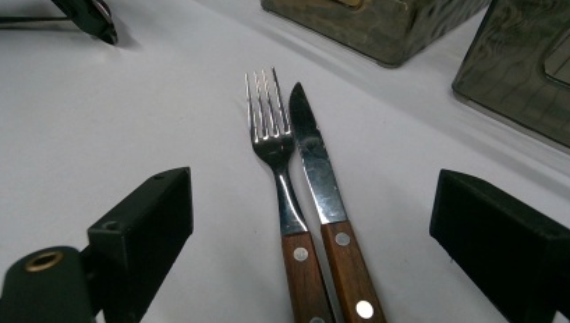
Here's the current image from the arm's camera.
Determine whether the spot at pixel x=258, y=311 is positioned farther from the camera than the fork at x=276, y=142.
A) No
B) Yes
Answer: A
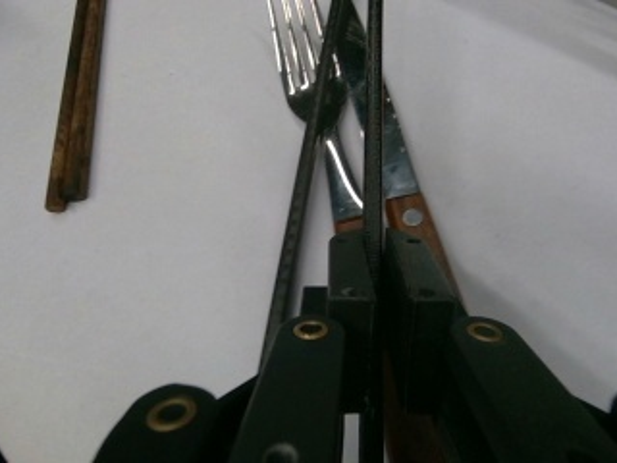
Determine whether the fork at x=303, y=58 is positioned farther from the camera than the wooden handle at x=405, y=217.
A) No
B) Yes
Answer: B
